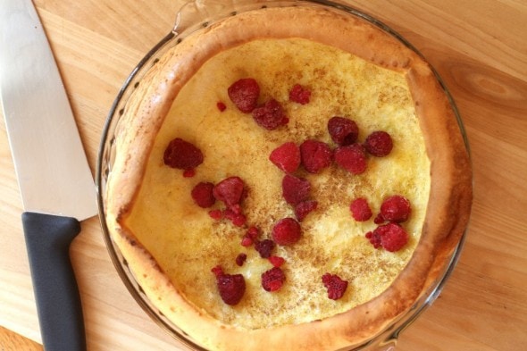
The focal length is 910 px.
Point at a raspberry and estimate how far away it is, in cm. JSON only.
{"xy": [388, 237], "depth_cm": 57.5}
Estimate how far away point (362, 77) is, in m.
0.580
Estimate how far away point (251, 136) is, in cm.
59.2
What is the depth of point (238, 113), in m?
0.591
